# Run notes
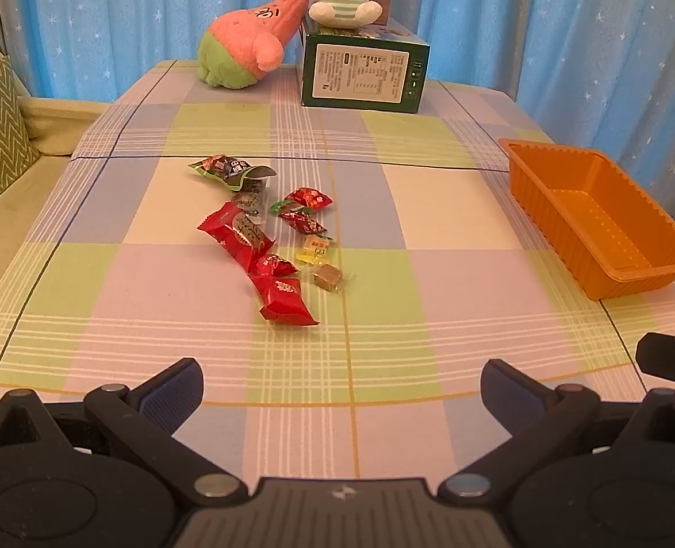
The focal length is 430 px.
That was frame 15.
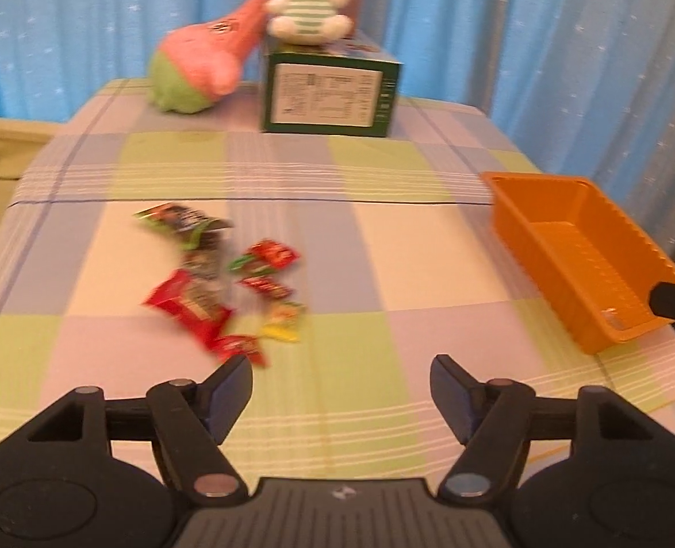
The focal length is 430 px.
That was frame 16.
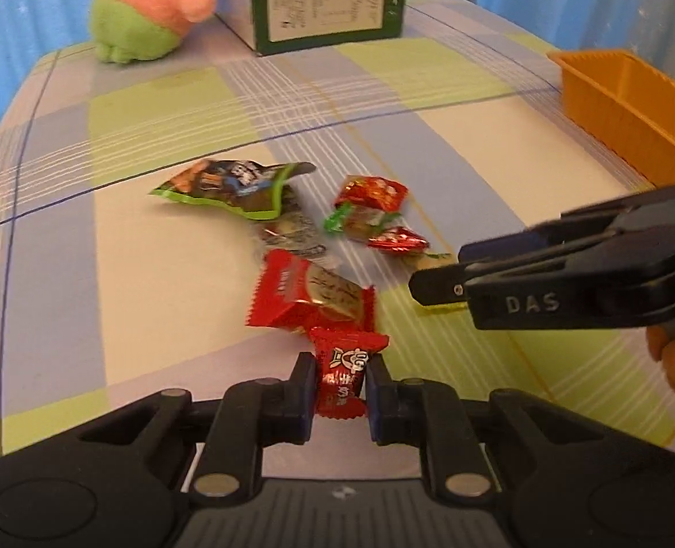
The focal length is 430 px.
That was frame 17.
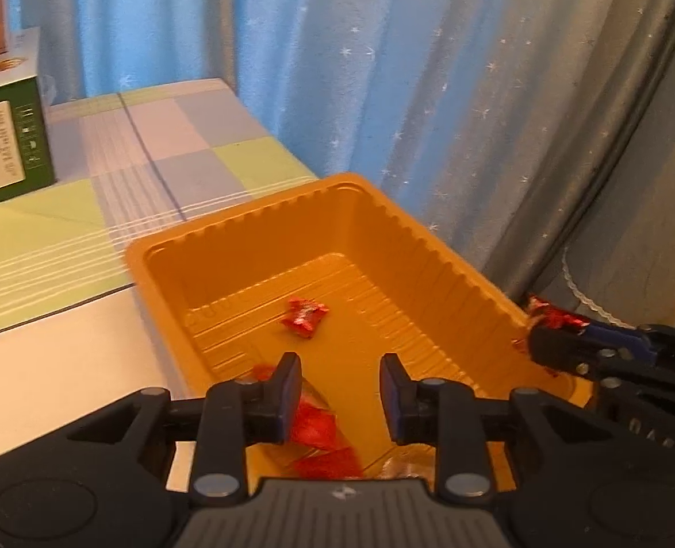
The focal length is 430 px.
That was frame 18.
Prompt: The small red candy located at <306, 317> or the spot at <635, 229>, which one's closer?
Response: the small red candy located at <306, 317>

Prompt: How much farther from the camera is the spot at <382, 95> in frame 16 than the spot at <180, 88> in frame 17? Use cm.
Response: 21.1 centimetres

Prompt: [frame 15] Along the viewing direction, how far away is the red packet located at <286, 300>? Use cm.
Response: 33.7 centimetres

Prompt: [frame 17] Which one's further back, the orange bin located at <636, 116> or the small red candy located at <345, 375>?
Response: the orange bin

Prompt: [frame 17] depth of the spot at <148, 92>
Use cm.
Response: 39.9 centimetres

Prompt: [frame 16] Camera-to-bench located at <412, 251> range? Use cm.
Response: 46.7 centimetres

